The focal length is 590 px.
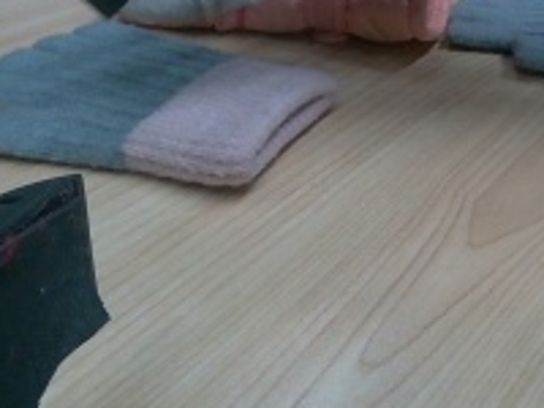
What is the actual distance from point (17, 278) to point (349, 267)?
0.119m

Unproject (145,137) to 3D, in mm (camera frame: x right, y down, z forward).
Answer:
(-47, -25, 226)

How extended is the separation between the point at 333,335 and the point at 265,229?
4.9 centimetres

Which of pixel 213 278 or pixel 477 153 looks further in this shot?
pixel 477 153

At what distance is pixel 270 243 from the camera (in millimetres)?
193

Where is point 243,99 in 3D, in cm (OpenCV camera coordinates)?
(-1.1, -4.3, 24.1)

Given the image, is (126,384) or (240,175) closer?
(126,384)

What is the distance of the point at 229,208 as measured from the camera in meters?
0.208

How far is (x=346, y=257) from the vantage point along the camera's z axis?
18.6 cm

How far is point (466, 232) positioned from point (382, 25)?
0.138 meters

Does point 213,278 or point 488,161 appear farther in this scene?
point 488,161

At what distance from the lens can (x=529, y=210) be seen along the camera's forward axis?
199 millimetres

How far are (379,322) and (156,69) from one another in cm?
16.5

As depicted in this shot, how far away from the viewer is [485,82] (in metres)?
0.274

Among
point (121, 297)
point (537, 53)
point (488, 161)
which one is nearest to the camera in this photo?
point (121, 297)

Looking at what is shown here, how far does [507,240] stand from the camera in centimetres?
18.8

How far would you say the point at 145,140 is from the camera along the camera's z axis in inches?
8.87

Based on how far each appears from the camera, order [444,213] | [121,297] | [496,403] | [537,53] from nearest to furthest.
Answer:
[496,403], [121,297], [444,213], [537,53]

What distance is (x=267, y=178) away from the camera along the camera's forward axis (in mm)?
220

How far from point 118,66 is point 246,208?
0.366 feet

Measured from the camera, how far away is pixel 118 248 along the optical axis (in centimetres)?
19.4

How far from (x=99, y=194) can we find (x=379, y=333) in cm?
11.4

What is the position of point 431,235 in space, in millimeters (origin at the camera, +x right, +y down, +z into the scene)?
(53, 10, 192)
